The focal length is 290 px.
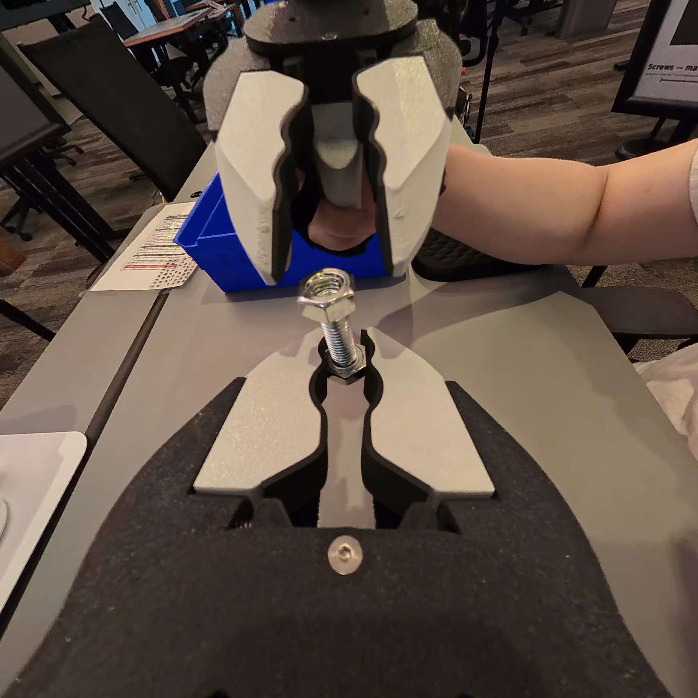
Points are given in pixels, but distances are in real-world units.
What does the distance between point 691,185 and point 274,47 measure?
317mm

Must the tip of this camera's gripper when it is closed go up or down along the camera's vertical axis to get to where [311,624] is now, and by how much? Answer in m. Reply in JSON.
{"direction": "down", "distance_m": 0.047}

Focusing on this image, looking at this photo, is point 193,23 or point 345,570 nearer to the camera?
point 345,570

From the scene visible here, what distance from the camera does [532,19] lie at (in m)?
3.426

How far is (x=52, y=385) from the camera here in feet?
1.325

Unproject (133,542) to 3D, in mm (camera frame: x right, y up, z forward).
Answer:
(-39, -35, 54)

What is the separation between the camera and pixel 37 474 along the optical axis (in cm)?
32.3

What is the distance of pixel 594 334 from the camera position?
311mm

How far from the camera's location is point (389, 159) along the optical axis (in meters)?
0.085

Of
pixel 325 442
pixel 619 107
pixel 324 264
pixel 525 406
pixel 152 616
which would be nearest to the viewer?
pixel 152 616

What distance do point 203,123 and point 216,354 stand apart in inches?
171.12

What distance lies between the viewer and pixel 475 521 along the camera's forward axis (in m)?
0.058

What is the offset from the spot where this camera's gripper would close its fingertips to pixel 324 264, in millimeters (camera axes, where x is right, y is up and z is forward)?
(-33, 106, 252)

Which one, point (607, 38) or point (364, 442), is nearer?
point (364, 442)

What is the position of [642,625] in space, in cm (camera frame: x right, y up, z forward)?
(18.9, -17.8, 18.9)

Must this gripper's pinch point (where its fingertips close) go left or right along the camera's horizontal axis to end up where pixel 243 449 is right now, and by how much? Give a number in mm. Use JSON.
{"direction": "left", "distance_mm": 25}

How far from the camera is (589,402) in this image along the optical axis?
27.3 cm

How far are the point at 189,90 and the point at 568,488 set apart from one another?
5462 millimetres

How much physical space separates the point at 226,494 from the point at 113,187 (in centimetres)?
383.8

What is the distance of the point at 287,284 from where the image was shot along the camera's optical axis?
0.436 m

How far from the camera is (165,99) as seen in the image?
3.620 ft

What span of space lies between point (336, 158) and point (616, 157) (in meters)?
2.356

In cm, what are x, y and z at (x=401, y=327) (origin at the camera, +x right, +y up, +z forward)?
(6.4, 2.7, 36.0)

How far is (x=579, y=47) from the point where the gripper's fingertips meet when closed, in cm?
433.2

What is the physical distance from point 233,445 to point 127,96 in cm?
138.3

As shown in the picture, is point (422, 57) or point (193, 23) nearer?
point (422, 57)

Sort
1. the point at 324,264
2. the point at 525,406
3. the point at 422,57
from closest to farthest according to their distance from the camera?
the point at 422,57
the point at 525,406
the point at 324,264
